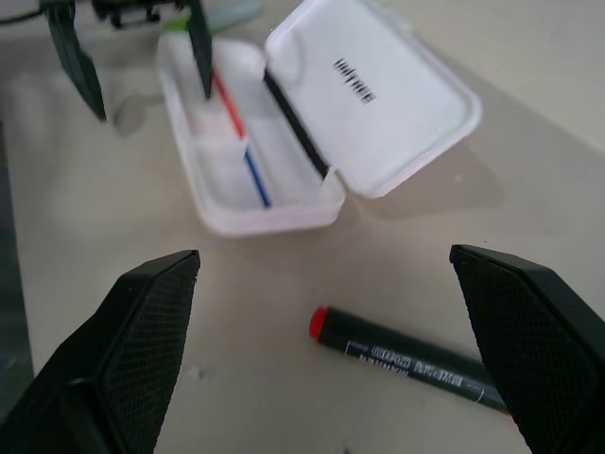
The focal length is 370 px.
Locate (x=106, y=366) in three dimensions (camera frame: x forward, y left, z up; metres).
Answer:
(0.056, 0.029, -0.021)

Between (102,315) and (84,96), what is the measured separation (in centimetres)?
24.0

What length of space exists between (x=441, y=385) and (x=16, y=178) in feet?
0.99

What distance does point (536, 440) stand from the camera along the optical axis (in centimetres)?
6.6

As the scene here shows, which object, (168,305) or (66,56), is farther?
(66,56)

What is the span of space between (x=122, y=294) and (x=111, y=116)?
273 mm

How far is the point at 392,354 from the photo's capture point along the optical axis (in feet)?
0.62

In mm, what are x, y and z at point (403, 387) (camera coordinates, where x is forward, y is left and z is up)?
(194, -55, -84)

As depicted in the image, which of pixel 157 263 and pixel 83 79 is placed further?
pixel 83 79

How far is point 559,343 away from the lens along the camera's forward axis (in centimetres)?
6.1

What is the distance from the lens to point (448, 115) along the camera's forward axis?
0.20 metres

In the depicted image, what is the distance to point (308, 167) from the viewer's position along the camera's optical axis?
0.840 feet

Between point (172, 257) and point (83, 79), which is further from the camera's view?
point (83, 79)

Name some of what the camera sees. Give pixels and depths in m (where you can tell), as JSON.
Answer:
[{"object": "pale green highlighter", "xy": [235, 12]}, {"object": "marker", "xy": [406, 359], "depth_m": 0.188}]

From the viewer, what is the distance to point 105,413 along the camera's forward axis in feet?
0.18

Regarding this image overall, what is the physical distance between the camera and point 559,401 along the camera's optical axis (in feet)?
0.20

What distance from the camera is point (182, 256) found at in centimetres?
9.2

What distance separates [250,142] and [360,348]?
0.532 ft
